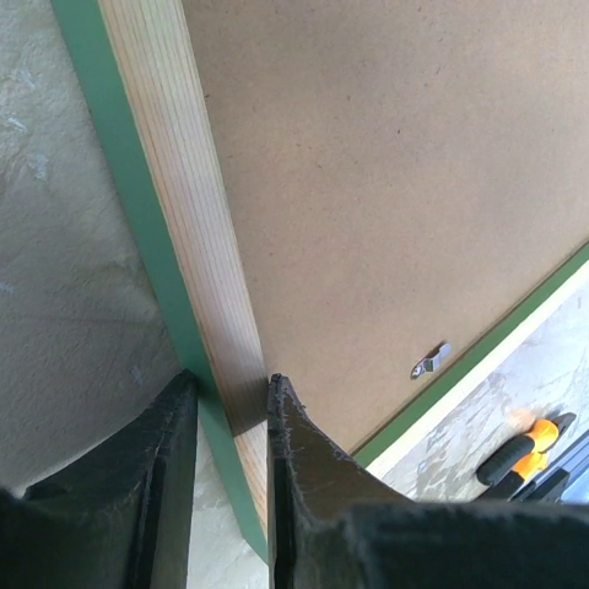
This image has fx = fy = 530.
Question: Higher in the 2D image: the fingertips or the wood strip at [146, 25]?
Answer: the wood strip at [146, 25]

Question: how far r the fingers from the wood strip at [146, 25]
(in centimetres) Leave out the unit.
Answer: 9.2

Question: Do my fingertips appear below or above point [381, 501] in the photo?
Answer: above

